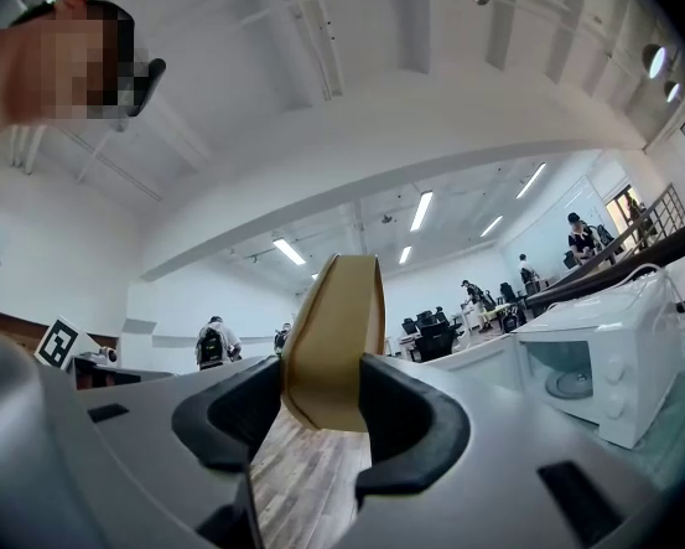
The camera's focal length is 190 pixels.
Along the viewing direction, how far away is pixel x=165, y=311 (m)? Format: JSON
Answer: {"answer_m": 1.86}
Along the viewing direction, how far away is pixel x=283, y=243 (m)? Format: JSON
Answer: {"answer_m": 3.09}
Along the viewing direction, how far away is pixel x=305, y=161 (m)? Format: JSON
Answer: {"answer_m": 1.40}
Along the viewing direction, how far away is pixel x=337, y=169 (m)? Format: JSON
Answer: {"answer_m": 1.33}
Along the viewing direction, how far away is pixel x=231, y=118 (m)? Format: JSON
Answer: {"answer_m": 1.48}
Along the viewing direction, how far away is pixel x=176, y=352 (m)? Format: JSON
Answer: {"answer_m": 1.90}
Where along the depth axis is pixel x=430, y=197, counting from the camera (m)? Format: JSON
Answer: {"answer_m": 2.88}
